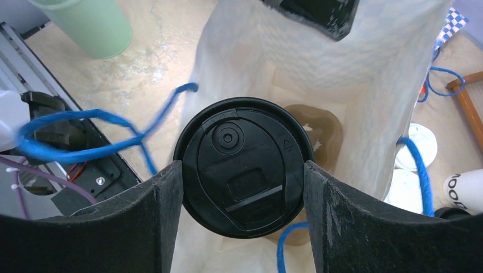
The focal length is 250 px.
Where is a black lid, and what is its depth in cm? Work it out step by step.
Location: (244, 150)
Edge pixels: (231, 98), (260, 236)
Apparent size = sqrt((260 - 231)^2 + (236 - 98)^2) = 141 px
Physical size ≈ 8.0 cm
Depth = focal length * physical size / apparent size = 250 * 8.0 / 141 = 14.2 cm
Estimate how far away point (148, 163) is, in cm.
44.1
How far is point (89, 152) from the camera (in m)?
0.42
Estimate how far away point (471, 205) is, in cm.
40.8
